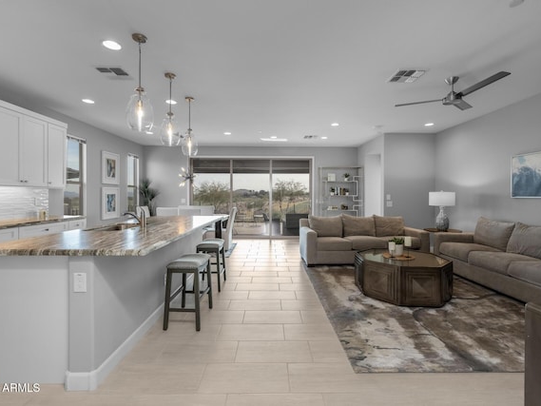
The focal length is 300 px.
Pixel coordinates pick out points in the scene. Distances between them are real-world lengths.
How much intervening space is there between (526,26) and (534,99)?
96.1 inches

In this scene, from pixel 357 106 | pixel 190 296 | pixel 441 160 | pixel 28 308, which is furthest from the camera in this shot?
pixel 441 160

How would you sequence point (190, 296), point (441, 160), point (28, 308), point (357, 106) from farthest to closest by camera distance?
point (441, 160) → point (357, 106) → point (190, 296) → point (28, 308)

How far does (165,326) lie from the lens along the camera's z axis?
2820mm

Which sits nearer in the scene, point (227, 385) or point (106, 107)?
point (227, 385)

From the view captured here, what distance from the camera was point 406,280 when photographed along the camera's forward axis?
132 inches

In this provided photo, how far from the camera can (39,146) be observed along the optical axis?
4372 mm

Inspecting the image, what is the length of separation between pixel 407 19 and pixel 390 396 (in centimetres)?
276

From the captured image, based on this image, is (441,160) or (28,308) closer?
(28,308)

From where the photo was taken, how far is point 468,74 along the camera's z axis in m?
3.44

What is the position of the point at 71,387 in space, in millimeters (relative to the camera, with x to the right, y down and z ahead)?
(-1277, 1188, 1972)

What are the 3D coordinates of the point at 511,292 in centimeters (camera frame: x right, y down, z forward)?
(283, 105, 349)

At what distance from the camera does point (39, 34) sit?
2694 mm

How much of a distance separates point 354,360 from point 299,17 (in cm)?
270

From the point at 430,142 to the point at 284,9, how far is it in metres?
5.74

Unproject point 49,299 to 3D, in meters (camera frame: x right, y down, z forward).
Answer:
(-1.42, 0.62, 1.98)

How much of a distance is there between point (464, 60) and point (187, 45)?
280cm

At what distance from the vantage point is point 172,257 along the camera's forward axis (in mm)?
3641

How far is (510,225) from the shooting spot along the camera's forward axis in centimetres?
433

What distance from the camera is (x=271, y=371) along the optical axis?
2.16 metres

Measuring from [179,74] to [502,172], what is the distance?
5.16 metres

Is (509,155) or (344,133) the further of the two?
(344,133)

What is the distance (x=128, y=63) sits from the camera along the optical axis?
3244 mm
